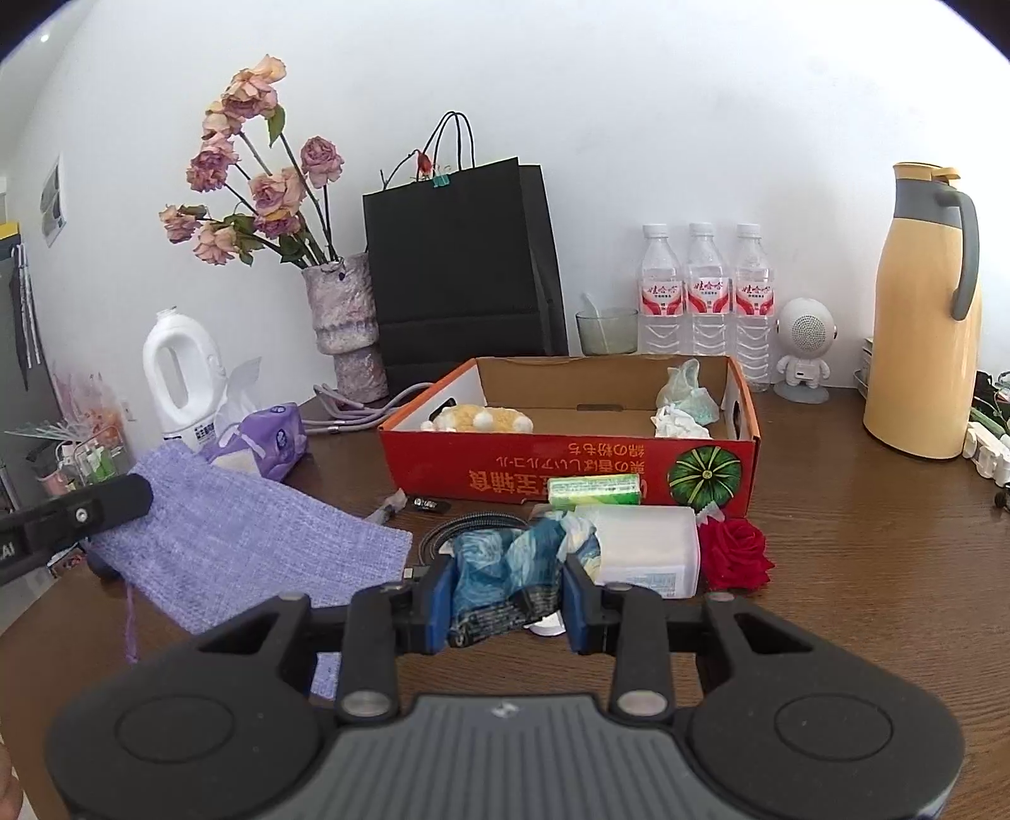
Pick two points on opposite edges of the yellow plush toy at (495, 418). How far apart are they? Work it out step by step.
Real size ≈ 9.1 cm
Opposite edges: (435, 417), (530, 419)
Apparent size = √((530 − 435)² + (419 − 417)²) = 95 px
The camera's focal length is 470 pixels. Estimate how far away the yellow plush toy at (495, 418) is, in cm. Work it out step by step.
Depth = focal length × real size / apparent size = 470 × 9.1 / 95 = 45.0 cm
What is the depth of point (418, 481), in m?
0.44
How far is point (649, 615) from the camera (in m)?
0.08
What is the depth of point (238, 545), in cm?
17.8
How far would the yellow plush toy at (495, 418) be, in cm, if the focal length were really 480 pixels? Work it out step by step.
Depth = focal length × real size / apparent size = 480 × 9.1 / 95 = 46.0 cm
